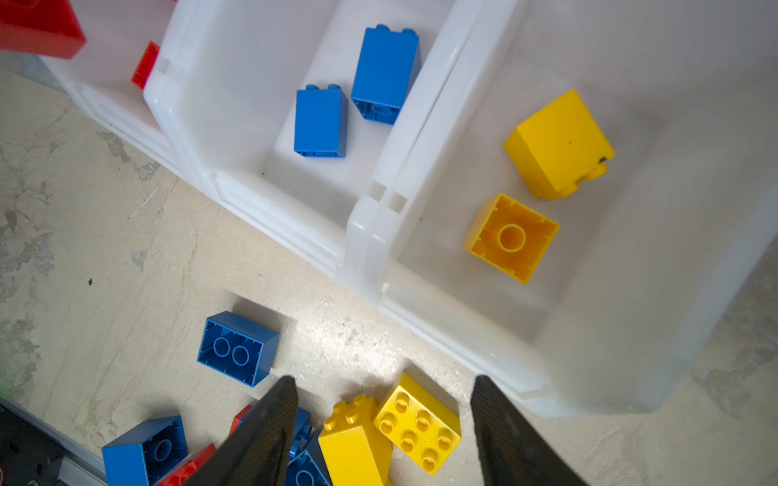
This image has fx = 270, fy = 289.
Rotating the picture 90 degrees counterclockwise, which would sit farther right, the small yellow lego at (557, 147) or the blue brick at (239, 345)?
the blue brick
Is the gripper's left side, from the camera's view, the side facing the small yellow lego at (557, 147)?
no
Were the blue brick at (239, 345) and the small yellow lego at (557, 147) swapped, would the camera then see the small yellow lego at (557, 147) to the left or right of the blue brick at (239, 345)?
left
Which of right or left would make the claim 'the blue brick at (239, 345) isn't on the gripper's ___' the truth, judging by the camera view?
right
